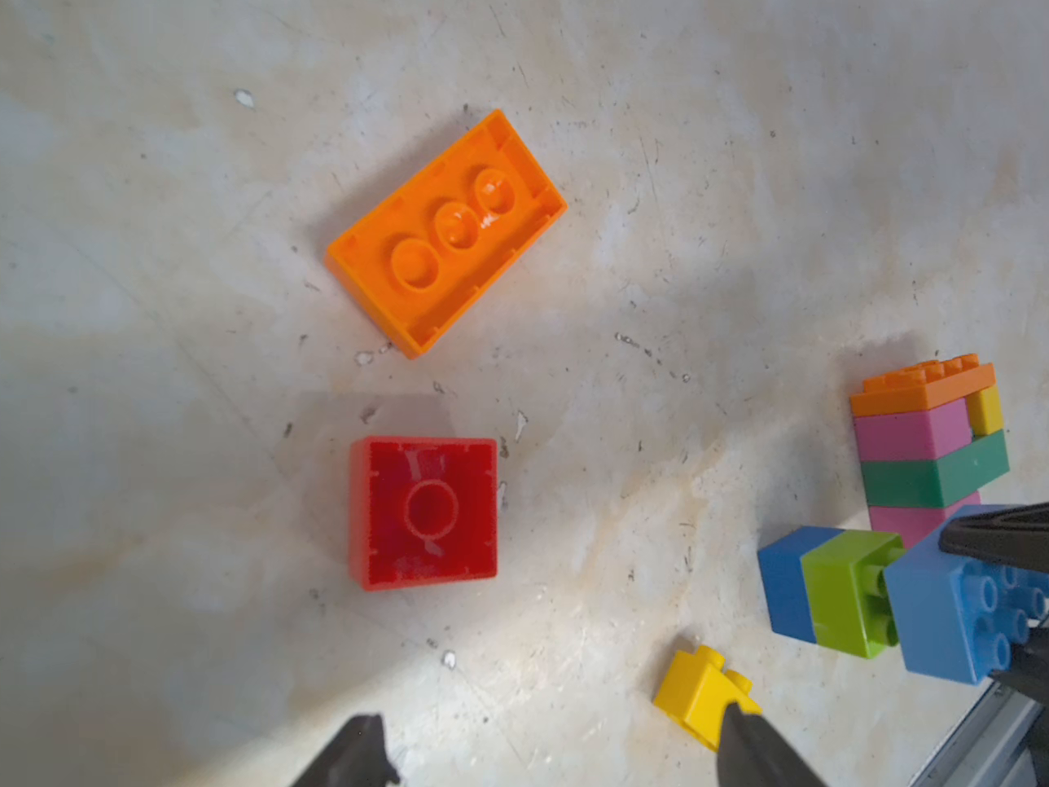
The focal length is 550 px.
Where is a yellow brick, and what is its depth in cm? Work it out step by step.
Pixel: (698, 692)
Edge pixels: (682, 727), (727, 671)
Span in the image = √((727 − 682)² + (727 − 671)²) = 72 px
True span ≈ 2.2 cm
Distance = focal length × true span / span in the image = 550 × 2.2 / 72 = 16.8 cm
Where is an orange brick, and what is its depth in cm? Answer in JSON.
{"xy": [421, 257], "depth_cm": 14.0}
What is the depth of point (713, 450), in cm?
20.0
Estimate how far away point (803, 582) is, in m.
0.193
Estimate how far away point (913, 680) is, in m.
0.255
